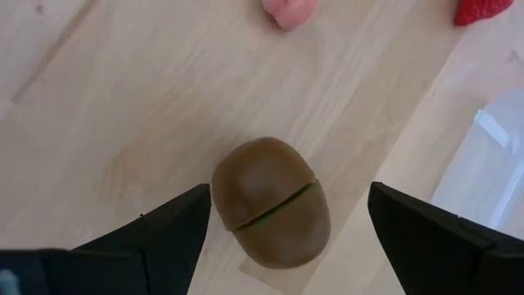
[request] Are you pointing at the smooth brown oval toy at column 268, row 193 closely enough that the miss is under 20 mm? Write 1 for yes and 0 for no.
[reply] 1
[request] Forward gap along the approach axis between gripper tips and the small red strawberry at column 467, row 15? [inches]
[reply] 4.2 in.
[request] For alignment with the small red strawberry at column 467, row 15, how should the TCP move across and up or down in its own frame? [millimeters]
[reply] Right by 130 mm, up by 79 mm.
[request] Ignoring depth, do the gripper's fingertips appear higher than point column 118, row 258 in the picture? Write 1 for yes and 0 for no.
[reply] 1.
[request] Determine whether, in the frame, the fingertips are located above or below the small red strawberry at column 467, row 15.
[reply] Below.
